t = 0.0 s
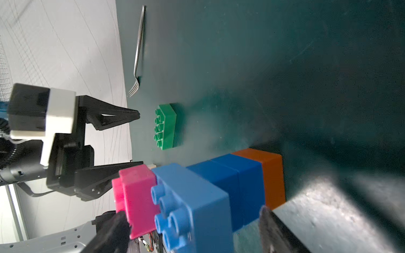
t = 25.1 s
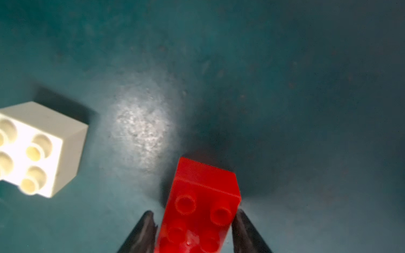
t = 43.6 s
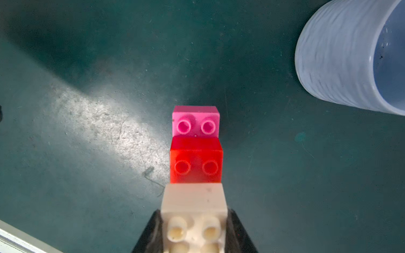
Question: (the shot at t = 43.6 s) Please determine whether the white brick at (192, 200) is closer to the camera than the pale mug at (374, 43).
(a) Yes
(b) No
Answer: (a) Yes

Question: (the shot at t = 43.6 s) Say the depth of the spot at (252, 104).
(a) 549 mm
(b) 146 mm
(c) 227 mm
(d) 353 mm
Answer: (c) 227 mm

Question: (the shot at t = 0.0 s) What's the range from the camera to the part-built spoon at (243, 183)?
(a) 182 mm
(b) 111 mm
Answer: (b) 111 mm

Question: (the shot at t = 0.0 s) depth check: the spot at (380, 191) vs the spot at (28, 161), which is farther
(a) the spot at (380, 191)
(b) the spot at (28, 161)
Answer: (b) the spot at (28, 161)

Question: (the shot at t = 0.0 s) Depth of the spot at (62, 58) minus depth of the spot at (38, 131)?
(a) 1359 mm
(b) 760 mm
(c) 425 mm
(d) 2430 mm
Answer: (c) 425 mm

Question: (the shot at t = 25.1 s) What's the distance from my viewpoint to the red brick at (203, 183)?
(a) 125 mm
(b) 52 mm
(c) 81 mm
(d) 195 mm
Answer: (c) 81 mm

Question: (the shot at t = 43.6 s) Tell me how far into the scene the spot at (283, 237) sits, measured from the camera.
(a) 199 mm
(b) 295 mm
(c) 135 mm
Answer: (b) 295 mm

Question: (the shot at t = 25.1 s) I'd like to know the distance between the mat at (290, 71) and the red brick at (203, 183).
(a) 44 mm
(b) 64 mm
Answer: (b) 64 mm

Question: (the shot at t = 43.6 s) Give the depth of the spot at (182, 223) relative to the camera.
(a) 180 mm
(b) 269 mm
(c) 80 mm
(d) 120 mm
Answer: (c) 80 mm

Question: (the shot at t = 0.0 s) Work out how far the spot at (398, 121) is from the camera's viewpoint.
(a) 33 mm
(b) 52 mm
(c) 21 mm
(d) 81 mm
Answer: (d) 81 mm

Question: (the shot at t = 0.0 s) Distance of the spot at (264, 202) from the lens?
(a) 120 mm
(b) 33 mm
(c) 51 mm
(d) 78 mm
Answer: (a) 120 mm

